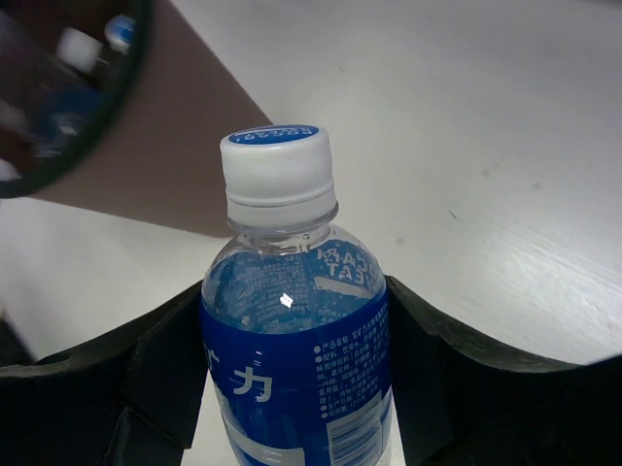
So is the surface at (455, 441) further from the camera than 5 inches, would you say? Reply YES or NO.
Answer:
NO
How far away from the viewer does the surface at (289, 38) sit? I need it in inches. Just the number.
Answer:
19.4
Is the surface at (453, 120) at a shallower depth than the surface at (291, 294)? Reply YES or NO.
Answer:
NO
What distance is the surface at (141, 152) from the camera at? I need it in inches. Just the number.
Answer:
9.5
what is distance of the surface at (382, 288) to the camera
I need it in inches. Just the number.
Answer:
4.5
